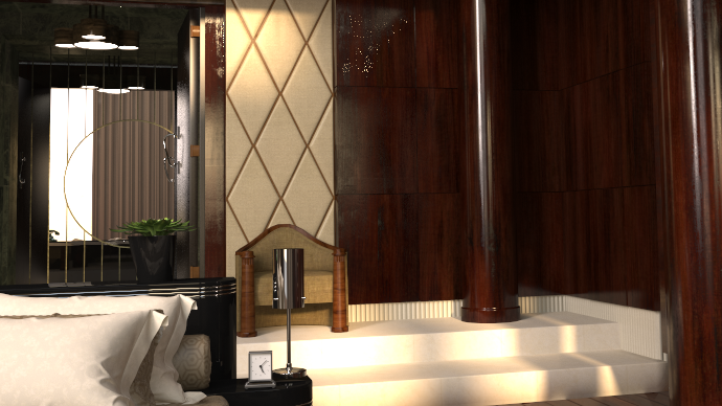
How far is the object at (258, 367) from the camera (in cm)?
269.2
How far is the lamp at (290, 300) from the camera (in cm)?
284.9
